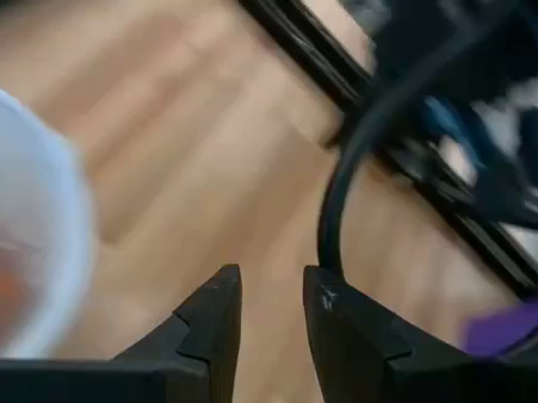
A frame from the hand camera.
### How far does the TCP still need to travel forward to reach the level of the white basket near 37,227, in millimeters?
90

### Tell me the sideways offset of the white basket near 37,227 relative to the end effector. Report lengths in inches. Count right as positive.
-4.6

